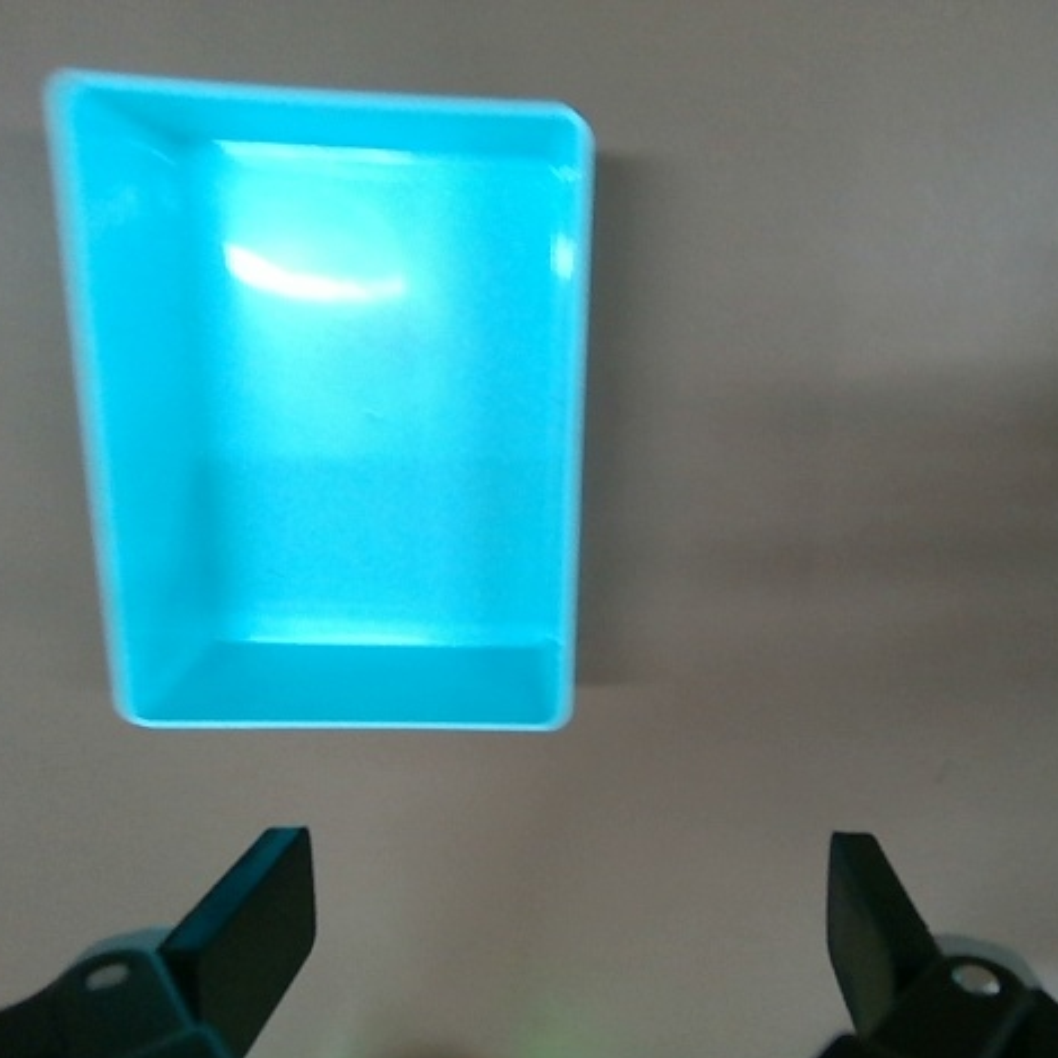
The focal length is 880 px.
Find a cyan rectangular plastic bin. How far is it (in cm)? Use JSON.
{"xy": [330, 287], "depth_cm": 51.4}
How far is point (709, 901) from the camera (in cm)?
65.1
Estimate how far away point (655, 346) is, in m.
0.54
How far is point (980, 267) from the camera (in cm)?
54.4
